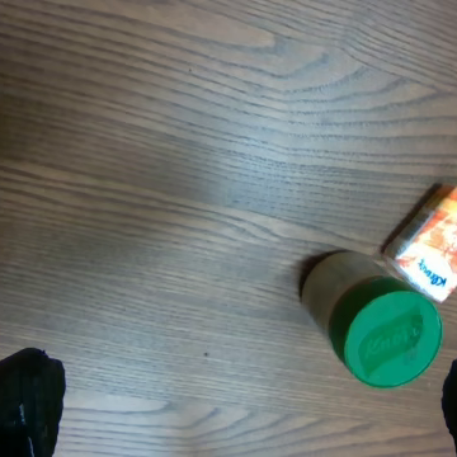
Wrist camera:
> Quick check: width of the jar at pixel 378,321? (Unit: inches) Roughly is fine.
2 inches
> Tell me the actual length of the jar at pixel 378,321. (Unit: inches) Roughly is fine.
4 inches
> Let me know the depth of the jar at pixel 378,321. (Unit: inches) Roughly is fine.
10 inches
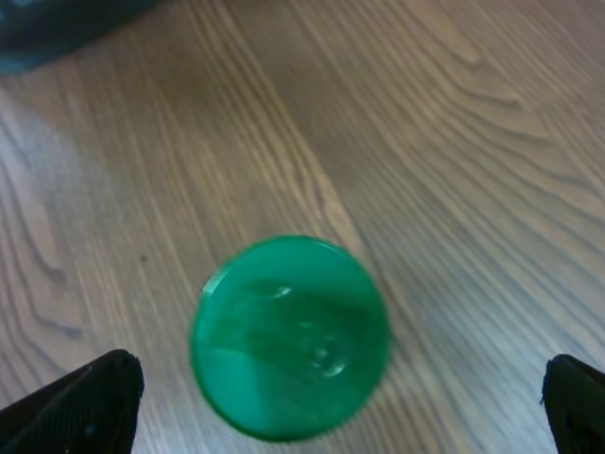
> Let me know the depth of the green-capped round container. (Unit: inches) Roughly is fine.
5 inches
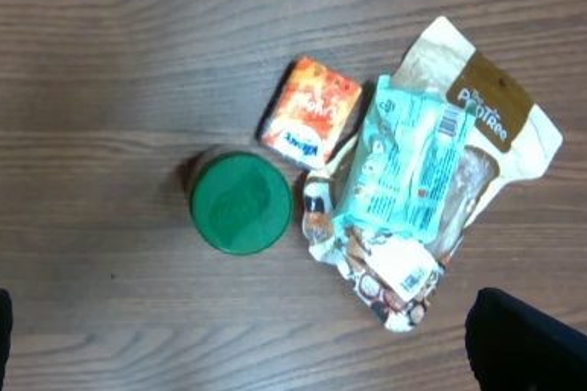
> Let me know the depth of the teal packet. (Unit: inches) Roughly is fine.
15 inches
